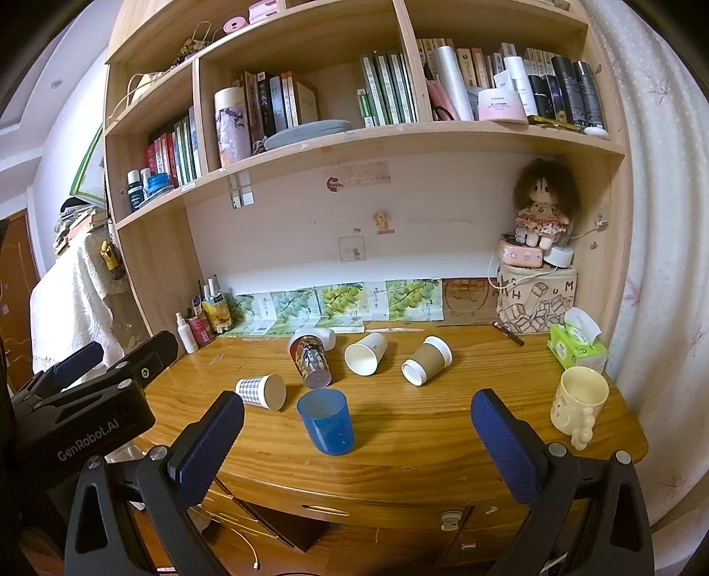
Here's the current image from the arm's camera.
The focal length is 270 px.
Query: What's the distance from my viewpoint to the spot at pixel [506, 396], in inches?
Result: 16.8 in
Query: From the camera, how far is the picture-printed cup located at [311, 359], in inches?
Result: 20.7 in
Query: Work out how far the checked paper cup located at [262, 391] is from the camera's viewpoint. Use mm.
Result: 456 mm
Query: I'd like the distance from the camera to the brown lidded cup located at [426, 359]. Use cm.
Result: 48.7 cm
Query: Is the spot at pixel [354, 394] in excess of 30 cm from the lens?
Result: Yes
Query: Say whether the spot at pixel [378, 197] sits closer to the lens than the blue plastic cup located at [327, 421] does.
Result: No
